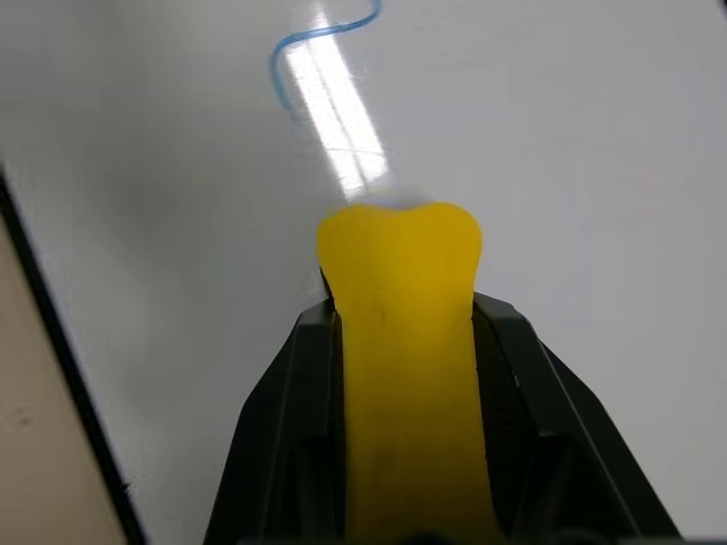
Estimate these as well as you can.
From where the camera sits, does point column 434, row 403 lie nearer than the curl seen at column 317, row 33? Return JSON. -> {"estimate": true}
What's the distance to point column 420, row 332 from the camera position? (in cm) Return JSON. -> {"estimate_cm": 8.1}
Which has the larger depth value, the eraser seen at column 403, row 329 or point column 259, row 95? Return JSON. -> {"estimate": "point column 259, row 95"}
Let me know the depth of point column 145, row 308. (in cm) Return JSON. -> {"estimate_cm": 10.5}
Work out which of point column 483, row 418 and point column 331, row 48 is closer to the camera. Return JSON. -> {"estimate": "point column 483, row 418"}
Give me the range from the camera to point column 295, row 40. (in cm) Return JSON. -> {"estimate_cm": 12.2}
